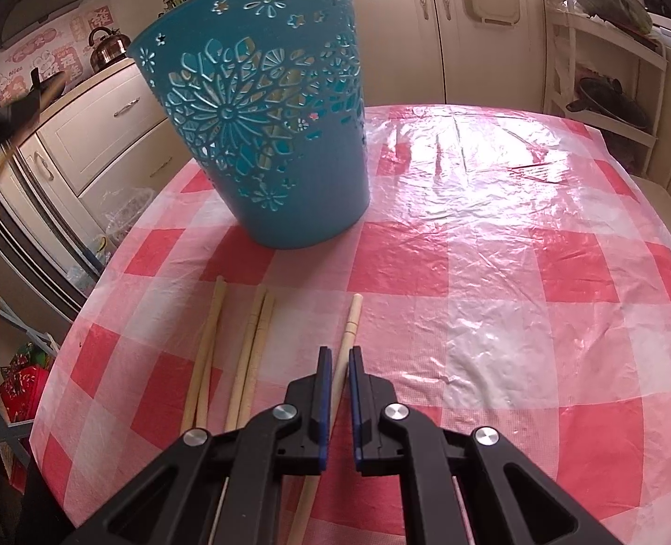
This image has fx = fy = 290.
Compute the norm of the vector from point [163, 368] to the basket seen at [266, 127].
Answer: 14.8 centimetres
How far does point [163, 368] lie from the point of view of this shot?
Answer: 14.7 centimetres.
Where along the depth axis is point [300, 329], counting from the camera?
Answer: The camera is 14.7 centimetres from point [300, 329].
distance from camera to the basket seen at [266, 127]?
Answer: It's 11.9 centimetres away.
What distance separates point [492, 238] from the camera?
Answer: Close to 15.5 centimetres.
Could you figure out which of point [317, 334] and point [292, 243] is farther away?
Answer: Point [292, 243] is farther.
